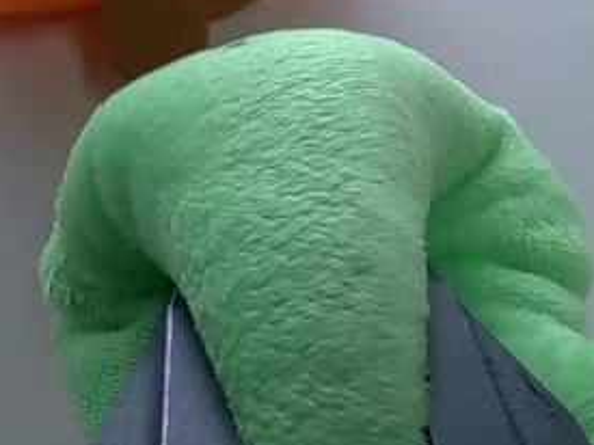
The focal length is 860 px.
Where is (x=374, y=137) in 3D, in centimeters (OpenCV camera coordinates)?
(0.7, -0.8, 8.3)

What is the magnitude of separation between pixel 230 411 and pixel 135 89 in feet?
0.142

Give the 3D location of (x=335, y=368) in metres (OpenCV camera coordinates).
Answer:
(0.003, 0.011, 0.068)

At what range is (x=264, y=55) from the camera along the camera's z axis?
9.1 centimetres

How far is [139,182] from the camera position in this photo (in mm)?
90

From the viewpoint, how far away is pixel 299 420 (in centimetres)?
6.6

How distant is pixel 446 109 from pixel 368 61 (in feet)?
0.044

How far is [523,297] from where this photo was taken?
0.105 meters

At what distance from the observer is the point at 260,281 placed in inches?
2.83

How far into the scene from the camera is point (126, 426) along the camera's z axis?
69 mm

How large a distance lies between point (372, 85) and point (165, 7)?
0.272 feet

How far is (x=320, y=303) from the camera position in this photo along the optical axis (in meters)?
0.070

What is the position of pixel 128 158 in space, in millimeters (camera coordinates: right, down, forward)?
(-18, -7, 92)

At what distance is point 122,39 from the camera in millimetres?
161

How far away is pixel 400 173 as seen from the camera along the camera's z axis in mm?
83

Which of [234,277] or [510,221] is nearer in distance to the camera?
[234,277]

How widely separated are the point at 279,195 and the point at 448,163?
0.110ft
